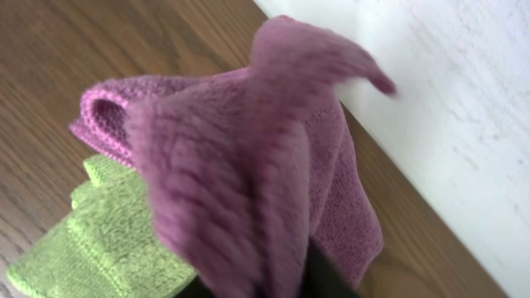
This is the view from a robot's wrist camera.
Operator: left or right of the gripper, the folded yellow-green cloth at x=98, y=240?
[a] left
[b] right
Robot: a
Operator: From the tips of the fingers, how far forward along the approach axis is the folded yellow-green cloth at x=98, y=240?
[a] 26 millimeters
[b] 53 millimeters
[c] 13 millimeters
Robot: a
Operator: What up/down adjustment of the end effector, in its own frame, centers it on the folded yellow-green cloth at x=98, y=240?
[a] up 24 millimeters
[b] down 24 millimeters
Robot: b
